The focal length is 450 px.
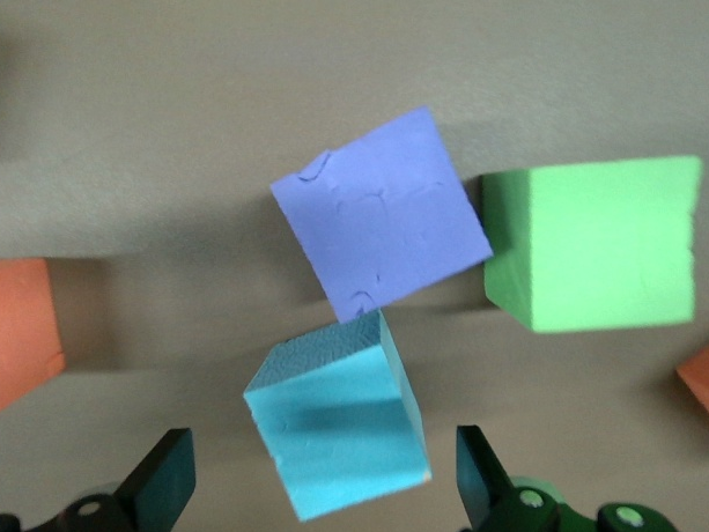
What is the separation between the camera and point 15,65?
214 mm

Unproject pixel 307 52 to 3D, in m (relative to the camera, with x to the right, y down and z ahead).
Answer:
(-0.022, -0.099, 0.208)

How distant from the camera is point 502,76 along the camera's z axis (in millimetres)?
207

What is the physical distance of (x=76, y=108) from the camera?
217 mm

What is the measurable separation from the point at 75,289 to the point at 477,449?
0.699 feet

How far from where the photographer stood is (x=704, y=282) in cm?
21.9

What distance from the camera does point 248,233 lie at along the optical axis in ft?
0.734

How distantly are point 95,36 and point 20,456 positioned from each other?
23.0 centimetres

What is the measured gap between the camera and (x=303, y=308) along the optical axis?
0.229 meters

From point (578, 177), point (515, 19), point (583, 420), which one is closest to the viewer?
point (578, 177)

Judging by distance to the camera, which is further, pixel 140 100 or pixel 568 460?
pixel 568 460

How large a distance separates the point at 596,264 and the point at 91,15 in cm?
24.5

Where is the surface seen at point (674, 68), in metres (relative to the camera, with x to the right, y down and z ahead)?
(0.146, -0.090, 0.203)

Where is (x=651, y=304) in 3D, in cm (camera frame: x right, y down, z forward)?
(10.8, 1.4, 16.1)

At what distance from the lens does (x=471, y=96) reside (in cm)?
20.9

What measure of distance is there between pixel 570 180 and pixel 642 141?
0.087 meters

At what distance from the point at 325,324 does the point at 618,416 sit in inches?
6.35

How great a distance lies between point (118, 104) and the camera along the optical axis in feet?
0.708

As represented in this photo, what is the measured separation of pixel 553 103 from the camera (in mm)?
208

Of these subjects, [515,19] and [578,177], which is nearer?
[578,177]

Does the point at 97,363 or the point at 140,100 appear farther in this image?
the point at 97,363

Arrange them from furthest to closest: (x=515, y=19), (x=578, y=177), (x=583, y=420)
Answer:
(x=583, y=420) > (x=515, y=19) > (x=578, y=177)

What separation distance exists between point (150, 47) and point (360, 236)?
0.143 meters
